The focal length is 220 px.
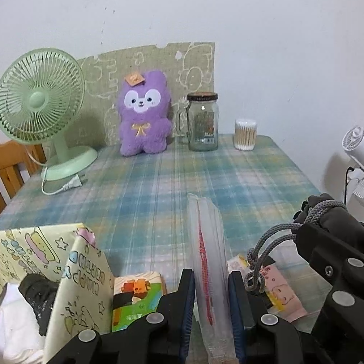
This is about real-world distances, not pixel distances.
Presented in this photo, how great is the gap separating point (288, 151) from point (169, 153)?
398mm

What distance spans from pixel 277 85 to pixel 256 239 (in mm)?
495

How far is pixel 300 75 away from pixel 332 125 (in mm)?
212

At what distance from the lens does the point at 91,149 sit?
58.4 cm

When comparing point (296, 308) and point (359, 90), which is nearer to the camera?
point (296, 308)

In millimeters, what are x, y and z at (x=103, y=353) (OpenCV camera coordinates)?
(-29, 56, 56)

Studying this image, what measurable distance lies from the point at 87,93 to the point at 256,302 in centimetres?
65.1

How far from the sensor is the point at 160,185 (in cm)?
41.6

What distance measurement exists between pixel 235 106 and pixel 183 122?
153 millimetres

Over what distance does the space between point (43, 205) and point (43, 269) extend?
24.7 cm

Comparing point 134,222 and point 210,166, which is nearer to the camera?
point 134,222

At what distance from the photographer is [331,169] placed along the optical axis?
698 millimetres

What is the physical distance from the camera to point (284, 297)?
7.45 inches

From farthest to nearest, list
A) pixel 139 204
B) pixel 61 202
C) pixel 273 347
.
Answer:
pixel 61 202 → pixel 139 204 → pixel 273 347

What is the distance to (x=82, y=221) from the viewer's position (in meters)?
0.345

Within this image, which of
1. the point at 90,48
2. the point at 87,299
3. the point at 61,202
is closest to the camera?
the point at 87,299

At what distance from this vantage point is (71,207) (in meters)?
0.385

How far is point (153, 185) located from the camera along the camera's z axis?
0.418 metres

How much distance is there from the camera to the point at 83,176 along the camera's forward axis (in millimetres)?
490

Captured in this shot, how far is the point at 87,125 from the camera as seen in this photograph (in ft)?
2.006

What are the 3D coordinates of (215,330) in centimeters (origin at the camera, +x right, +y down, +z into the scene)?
(1.4, 6.9, 8.7)

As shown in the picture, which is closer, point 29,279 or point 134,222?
point 29,279

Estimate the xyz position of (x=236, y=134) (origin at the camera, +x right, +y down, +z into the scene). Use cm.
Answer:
(13.3, -12.1, 53.7)
